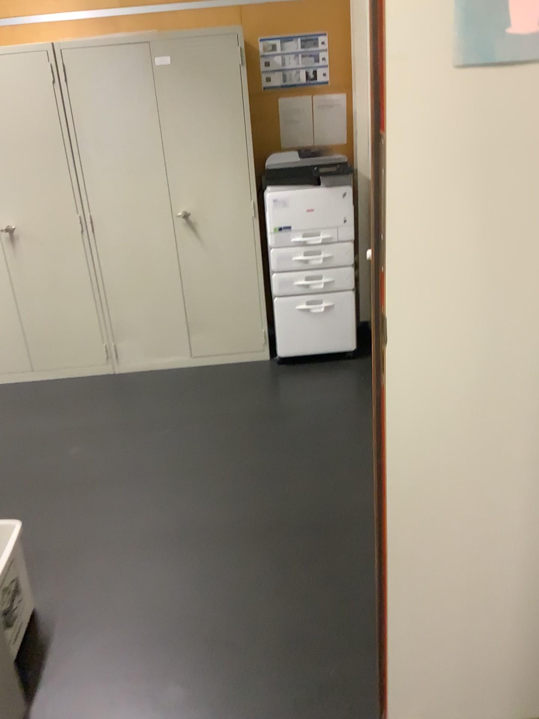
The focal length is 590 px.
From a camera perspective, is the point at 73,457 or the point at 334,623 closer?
the point at 334,623

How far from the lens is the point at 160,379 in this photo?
3660 millimetres

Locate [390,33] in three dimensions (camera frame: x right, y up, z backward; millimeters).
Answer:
(182, 474, -885)

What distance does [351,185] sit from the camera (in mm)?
3809

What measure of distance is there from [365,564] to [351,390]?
1.38 meters

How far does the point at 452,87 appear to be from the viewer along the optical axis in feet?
3.03

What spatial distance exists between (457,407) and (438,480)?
16cm

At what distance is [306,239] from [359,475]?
4.98ft

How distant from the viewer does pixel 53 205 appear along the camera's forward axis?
3443 mm

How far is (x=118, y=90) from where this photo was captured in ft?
10.6

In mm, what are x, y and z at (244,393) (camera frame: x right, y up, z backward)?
(-136, -236, -3367)

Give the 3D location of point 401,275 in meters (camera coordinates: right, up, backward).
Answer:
(0.23, 0.13, -1.03)

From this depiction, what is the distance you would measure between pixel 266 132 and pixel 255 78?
320 mm

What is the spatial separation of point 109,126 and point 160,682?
2.80 metres

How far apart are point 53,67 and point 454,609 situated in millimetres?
3236

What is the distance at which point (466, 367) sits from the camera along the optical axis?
110 cm

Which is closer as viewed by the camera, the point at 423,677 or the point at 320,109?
the point at 423,677

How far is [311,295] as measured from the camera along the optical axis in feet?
11.7

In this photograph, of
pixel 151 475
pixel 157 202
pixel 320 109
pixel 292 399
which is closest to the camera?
pixel 151 475

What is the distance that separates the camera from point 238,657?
1.68 metres

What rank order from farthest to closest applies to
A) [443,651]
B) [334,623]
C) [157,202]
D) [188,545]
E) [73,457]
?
[157,202]
[73,457]
[188,545]
[334,623]
[443,651]

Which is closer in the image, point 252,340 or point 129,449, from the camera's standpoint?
point 129,449

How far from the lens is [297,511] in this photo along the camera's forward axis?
2301 millimetres
